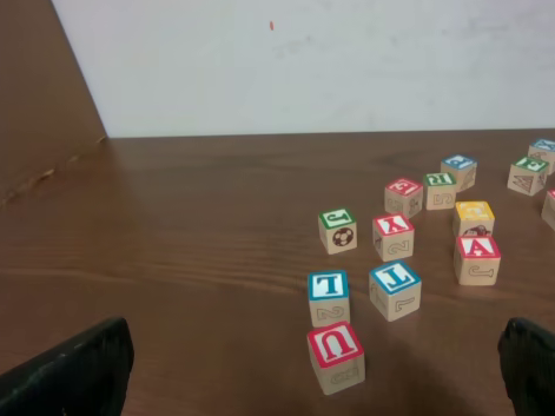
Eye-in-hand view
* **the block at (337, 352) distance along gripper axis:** 10.7 centimetres
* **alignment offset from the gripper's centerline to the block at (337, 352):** 1.7 centimetres right, 12.1 centimetres down
